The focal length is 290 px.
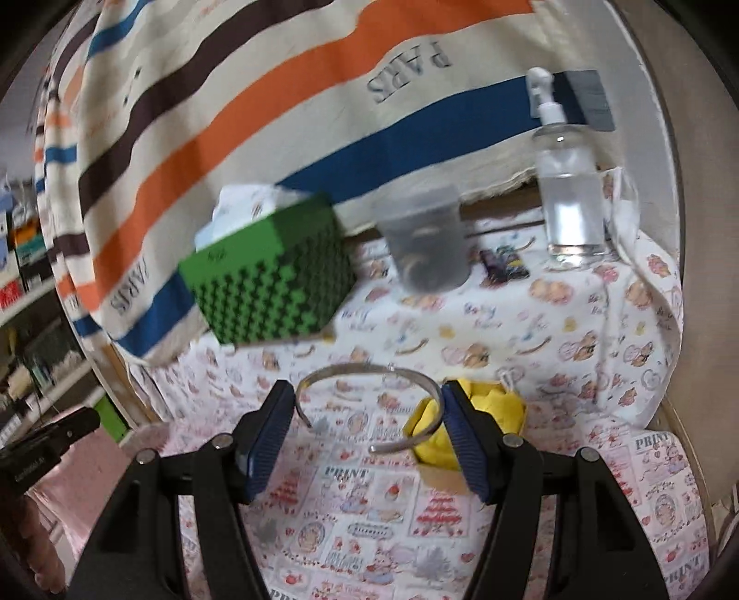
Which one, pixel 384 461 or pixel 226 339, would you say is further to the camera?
pixel 226 339

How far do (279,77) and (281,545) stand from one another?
51.8cm

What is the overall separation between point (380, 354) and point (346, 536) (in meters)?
0.198

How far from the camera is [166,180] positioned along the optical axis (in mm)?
294

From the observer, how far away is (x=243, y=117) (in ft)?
0.909

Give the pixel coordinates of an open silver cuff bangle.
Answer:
(370, 397)

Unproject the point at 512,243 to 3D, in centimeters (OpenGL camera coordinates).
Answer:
(17.8, 8.3, -30.7)

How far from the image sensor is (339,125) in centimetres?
27.9

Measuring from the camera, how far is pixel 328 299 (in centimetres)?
31.2

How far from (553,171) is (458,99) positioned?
12.0 centimetres

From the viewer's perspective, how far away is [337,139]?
28.9cm

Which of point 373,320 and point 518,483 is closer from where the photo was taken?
point 518,483

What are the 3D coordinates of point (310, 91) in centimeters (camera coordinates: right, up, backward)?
(-6.7, 25.9, -25.4)

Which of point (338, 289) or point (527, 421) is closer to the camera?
point (527, 421)

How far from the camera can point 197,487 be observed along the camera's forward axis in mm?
51

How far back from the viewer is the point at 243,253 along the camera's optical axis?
26.2 centimetres

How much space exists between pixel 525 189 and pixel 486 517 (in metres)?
0.376

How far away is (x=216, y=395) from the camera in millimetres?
464
